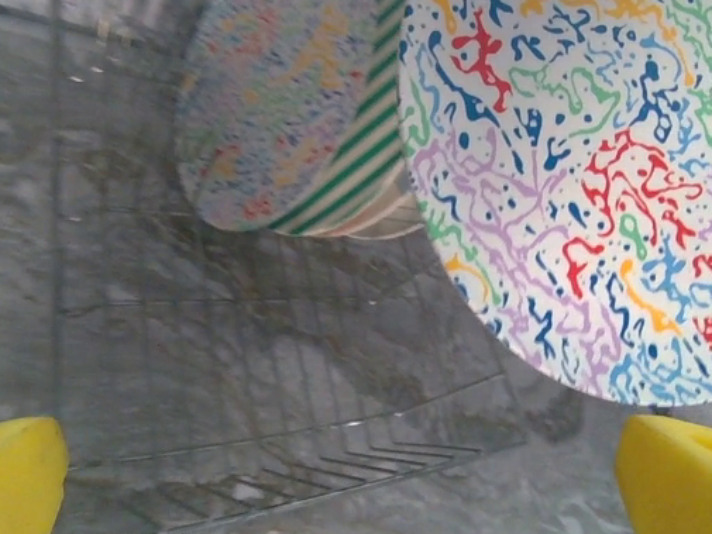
**Between the point at (43, 488) and the held mosaic plate located at (594, 140), how far is it?**
213mm.

**Measure the point at (635, 234) to the green-white striped plate located at (368, 140), straight line.**
234mm.

**In three-dimensional space, how far apart are the point at (626, 317) and the point at (360, 365)?**
324mm.

**The green-white striped plate located at (368, 140) is less than 200mm from camera, true?**
No.

**Compute the depth of the point at (285, 228) in camera coordinates.**
470mm.

